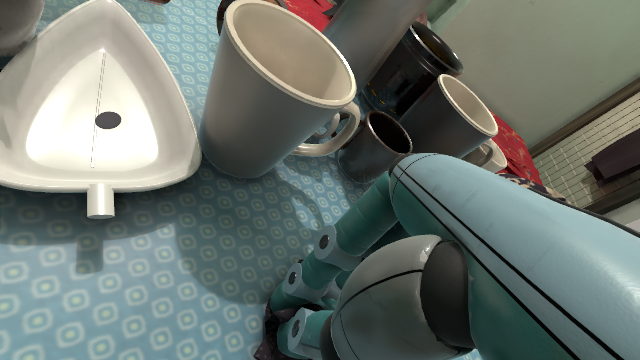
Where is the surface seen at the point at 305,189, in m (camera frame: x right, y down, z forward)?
(-0.012, 0.008, 0.271)

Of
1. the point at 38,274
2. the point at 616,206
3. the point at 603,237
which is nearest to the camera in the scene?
the point at 603,237

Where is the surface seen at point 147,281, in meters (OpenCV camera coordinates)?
(-0.087, 0.051, 0.169)

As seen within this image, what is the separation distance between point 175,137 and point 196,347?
125 mm

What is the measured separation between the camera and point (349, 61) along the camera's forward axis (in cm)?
33.0

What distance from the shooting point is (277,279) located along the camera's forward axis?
210 mm

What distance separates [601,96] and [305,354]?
1893 millimetres

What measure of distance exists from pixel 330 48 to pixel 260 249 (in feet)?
0.460

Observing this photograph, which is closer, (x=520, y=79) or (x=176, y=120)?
(x=176, y=120)

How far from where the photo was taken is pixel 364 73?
342mm

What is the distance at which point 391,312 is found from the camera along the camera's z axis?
0.088 metres

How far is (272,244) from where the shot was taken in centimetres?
22.3

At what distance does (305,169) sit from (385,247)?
189mm

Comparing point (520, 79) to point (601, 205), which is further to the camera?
point (520, 79)

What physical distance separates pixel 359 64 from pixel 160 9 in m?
0.189

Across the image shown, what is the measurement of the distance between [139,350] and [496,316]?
0.499 ft

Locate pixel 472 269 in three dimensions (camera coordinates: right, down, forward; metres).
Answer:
(0.035, 0.020, 0.076)

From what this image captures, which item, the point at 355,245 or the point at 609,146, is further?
the point at 609,146

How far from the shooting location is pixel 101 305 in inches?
6.00

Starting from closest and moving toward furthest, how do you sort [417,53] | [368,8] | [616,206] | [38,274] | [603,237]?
[603,237] → [38,274] → [368,8] → [417,53] → [616,206]

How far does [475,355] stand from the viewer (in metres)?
0.271

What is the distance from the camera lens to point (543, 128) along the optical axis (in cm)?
163.9

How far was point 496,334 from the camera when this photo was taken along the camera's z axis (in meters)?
0.065
